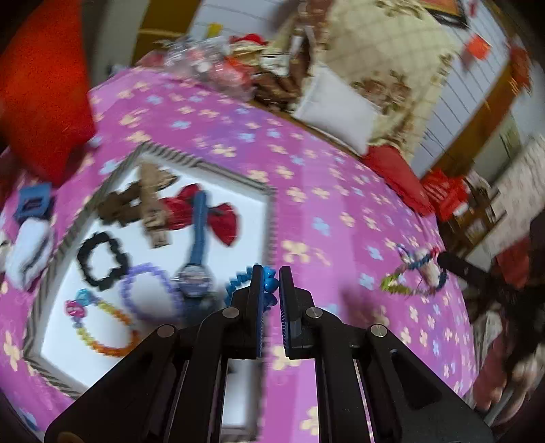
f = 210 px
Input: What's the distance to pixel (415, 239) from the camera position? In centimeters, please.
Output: 56.8 centimeters.
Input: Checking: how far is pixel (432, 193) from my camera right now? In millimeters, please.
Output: 1116 millimeters.
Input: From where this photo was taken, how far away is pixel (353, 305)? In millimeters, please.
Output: 290 millimeters.
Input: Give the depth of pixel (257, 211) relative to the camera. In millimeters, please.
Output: 323 millimeters.
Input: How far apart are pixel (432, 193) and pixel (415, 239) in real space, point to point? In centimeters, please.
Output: 88.4 centimeters.
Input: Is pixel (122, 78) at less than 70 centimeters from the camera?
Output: Yes.
